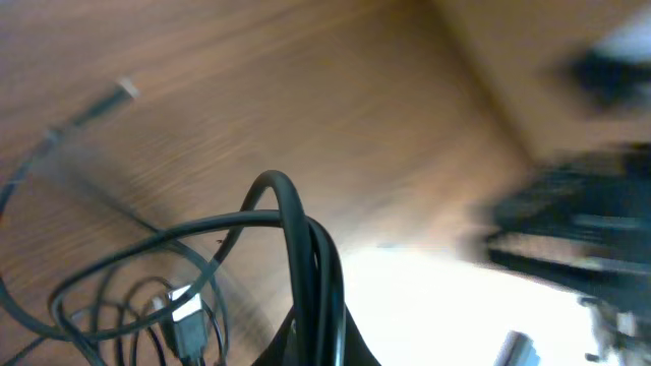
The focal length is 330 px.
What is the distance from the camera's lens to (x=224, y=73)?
0.416m

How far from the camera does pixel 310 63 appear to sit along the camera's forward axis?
0.489 m

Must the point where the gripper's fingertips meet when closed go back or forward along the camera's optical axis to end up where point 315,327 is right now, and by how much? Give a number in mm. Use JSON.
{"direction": "back", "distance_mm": 28}

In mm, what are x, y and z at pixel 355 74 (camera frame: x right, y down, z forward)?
(47, -174, 527)

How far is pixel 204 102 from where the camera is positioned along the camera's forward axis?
15.47 inches

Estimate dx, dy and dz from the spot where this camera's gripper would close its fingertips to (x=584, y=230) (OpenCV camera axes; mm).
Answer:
(123, -12, 59)

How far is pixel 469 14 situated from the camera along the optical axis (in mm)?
695

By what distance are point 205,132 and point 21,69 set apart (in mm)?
174

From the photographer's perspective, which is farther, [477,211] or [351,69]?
[477,211]

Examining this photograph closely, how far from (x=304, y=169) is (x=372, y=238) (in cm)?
13.6

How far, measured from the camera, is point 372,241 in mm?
459

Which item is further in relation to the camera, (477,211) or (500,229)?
(477,211)

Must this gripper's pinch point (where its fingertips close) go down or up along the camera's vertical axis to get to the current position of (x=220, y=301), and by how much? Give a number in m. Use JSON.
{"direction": "down", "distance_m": 0.090}

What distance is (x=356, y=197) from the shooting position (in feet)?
1.526

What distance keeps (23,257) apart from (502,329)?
2.092 feet

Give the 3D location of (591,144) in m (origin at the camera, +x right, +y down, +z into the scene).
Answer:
(0.525, -0.077, 0.647)

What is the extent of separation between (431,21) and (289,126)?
0.437 m

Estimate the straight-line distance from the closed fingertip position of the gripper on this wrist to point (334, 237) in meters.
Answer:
0.338

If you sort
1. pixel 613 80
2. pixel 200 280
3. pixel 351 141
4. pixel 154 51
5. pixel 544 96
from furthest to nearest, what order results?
pixel 544 96
pixel 351 141
pixel 154 51
pixel 200 280
pixel 613 80

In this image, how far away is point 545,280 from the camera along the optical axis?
0.552 ft

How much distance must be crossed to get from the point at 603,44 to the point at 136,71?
40.6 centimetres

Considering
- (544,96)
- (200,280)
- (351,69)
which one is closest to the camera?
(200,280)

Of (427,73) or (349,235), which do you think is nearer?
(349,235)

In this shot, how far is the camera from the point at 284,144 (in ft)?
1.413

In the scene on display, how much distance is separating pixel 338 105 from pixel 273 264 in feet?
0.825

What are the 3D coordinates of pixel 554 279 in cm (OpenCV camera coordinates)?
(11.6, 4.8, 16.5)

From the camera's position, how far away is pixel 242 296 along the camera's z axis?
14.04 inches
